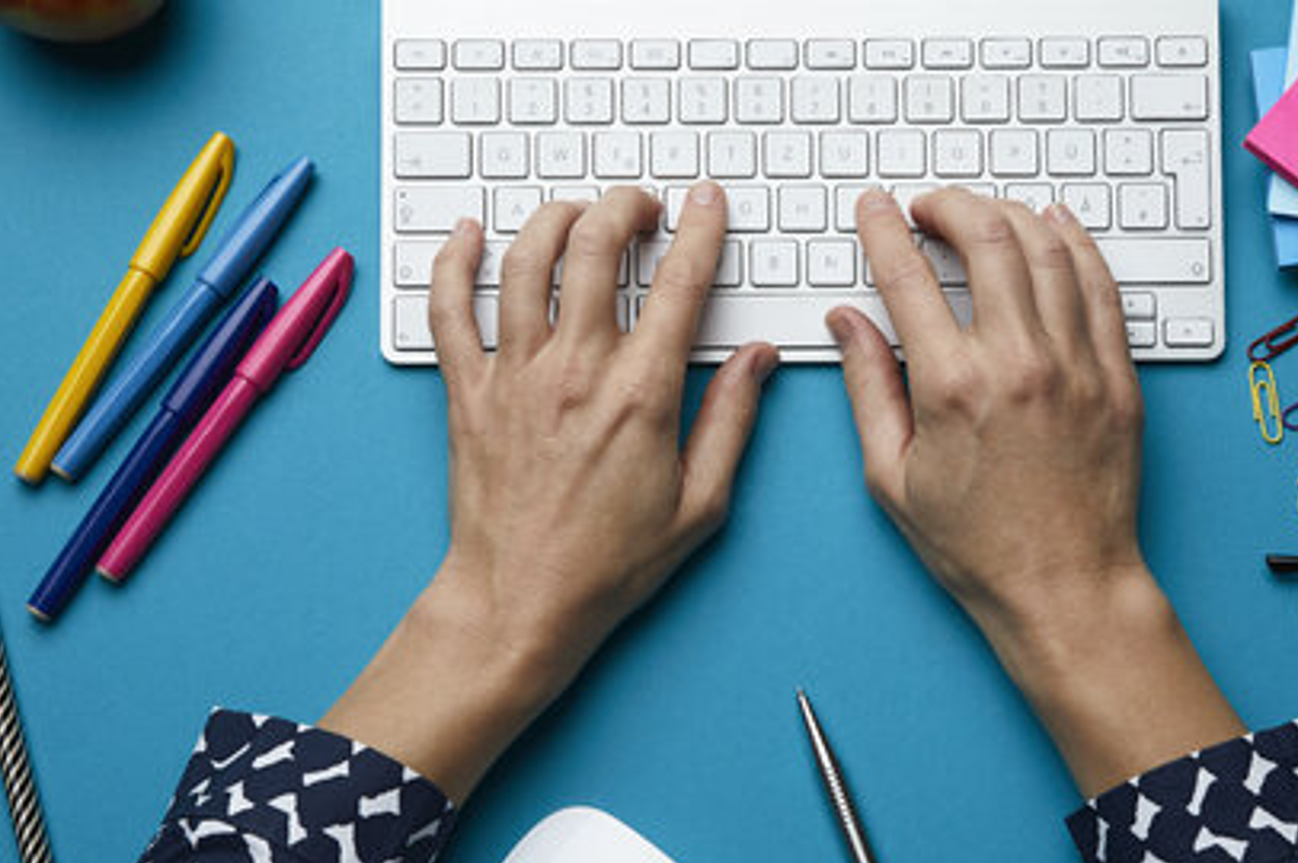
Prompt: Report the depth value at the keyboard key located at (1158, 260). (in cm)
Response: 56.2

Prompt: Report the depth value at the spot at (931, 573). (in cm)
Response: 56.2

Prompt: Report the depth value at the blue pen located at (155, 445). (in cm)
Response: 56.4

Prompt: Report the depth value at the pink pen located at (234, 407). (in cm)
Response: 56.5

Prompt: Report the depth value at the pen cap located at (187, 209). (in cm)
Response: 57.2

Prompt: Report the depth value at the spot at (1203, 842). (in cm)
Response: 50.3

